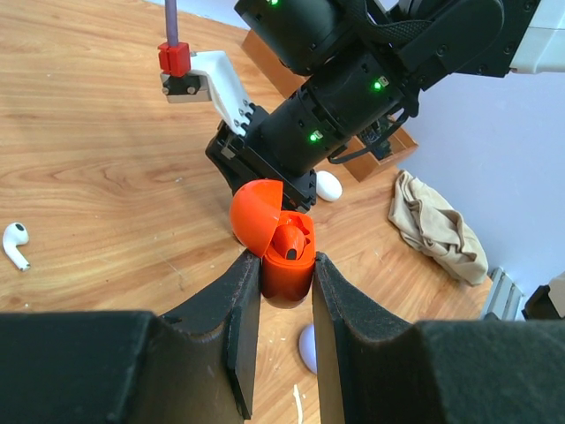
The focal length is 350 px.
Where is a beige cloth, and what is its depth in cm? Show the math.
Location: (434, 229)
Edges: (395, 191), (484, 277)
Apparent size = sqrt((484 - 395)^2 + (277 - 191)^2) = 124 px
Real size ≈ 20.2 cm
Depth = focal length * real size / apparent size = 350 * 20.2 / 124 = 57.0 cm
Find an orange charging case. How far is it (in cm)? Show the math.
Location: (258, 218)
Edges: (251, 181), (305, 295)
Apparent size = sqrt((305 - 251)^2 + (295 - 181)^2) = 126 px
Real size ≈ 4.9 cm
Depth = focal length * real size / apparent size = 350 * 4.9 / 126 = 13.6 cm
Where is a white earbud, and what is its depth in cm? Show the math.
Location: (16, 236)
Edges: (15, 222), (16, 265)
Apparent size = sqrt((16 - 15)^2 + (265 - 222)^2) = 43 px
Real size ≈ 2.8 cm
Depth = focal length * real size / apparent size = 350 * 2.8 / 43 = 22.8 cm
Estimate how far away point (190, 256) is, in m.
0.312
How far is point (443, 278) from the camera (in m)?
0.567
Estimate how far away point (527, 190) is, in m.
0.692
